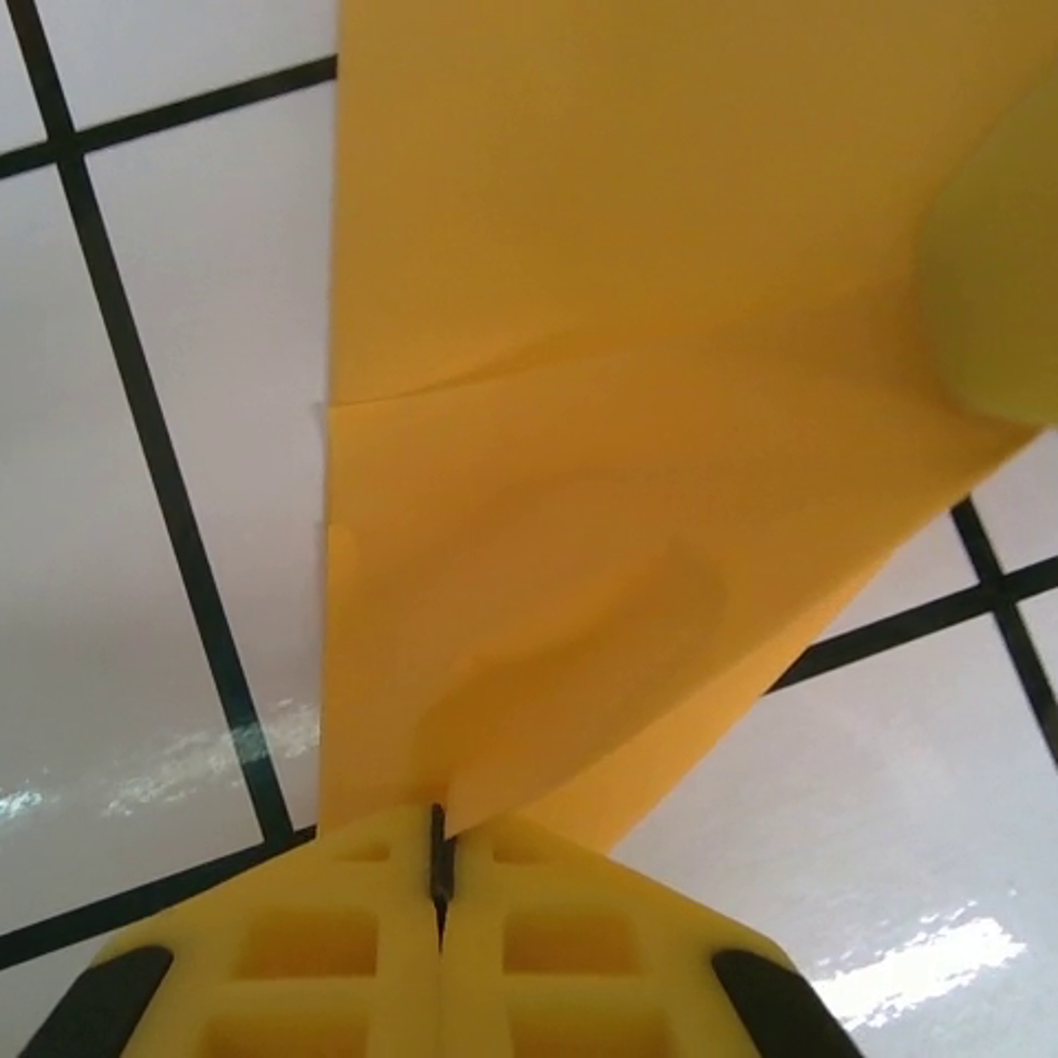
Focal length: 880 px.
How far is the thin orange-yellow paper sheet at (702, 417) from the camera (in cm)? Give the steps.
Physical size ≈ 9.3 cm
Endpoints: (334, 406), (1008, 427)
Size in the image = √((1008 - 334)² + (427 - 406)²) = 674 px
Distance from the camera = focal length · physical size / size in the image = 880 · 9.3 / 674 = 12.1 cm
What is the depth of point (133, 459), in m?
0.115
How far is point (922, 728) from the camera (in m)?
0.113
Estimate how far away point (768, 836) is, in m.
0.111
